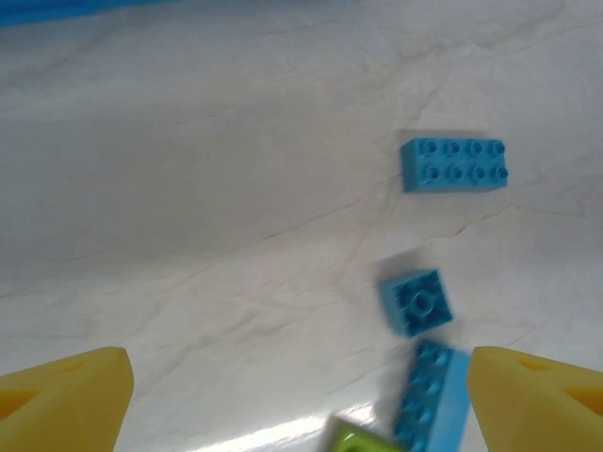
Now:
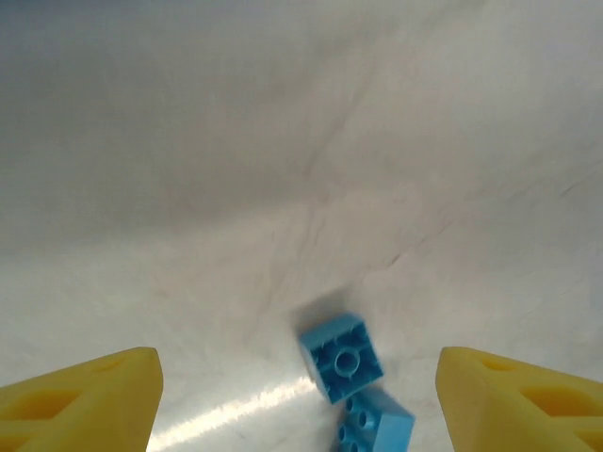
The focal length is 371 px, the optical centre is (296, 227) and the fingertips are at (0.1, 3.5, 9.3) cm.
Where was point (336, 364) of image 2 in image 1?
[413, 305]
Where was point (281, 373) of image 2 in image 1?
[362, 315]
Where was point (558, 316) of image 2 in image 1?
out of view
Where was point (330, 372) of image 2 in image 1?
[407, 312]
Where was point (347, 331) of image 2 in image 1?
[421, 279]
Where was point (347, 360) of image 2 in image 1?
[422, 302]
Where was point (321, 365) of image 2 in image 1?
[399, 306]
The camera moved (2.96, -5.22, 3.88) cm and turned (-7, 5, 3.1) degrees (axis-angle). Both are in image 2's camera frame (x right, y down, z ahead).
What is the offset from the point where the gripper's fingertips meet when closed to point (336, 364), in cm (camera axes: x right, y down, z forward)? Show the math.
Match in image 1: (413, 305)
Lens distortion: small
Corrected for the turn = (413, 305) rotated by (7, -5, -3.1) degrees = (379, 252)
Disparity in y = 252 - 364 = -112 px
Pixels from centre = 252 - 227 = 25 px
Depth = (focal length * move down - pixels from centre * move ahead) / disparity = (371 * (-5.22) - 25 * 3.88) / (-112) = (-1936.62 - 97) / (-112) = -2033.62 / (-112) = 18.2 cm
Right of the camera = (x - centre x) * depth / focal length = (336 - 296) * 18.2 / 371 = 2.0 cm
Down from the camera = (y - centre y) * depth / focal length = (364 - 227) * 18.2 / 371 = 6.7 cm
Offset = (right, down, depth) - fingertips = (2.0, 6.7, 18.2) - (0.1, 3.5, 9.3) = (1.9, 3.2, 8.9) cm
If I closed now, would that point be between the fingertips? no
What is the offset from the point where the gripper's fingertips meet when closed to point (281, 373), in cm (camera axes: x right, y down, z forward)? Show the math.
Match in image 1: (362, 315)
Lens distortion: small
Corrected for the turn = (362, 315) rotated by (7, -5, -3.1) degrees = (331, 265)
Disparity in y = 265 - 373 = -108 px
Pixels from centre = 265 - 227 = 38 px
Depth = (focal length * move down - pixels from centre * move ahead) / disparity = (371 * (-5.22) - 38 * 3.88) / (-108) = (-1936.62 - 147.44) / (-108) = -2084.06 / (-108) = 19.3 cm
Right of the camera = (x - centre x) * depth / focal length = (281 - 296) * 19.3 / 371 = -0.8 cm
Down from the camera = (y - centre y) * depth / focal length = (373 - 227) * 19.3 / 371 = 7.6 cm
Offset = (right, down, depth) - fingertips = (-0.8, 7.6, 19.3) - (0.1, 3.5, 9.3) = (-0.9, 4.1, 10.0) cm
If I closed now, would that point be between the fingertips? no
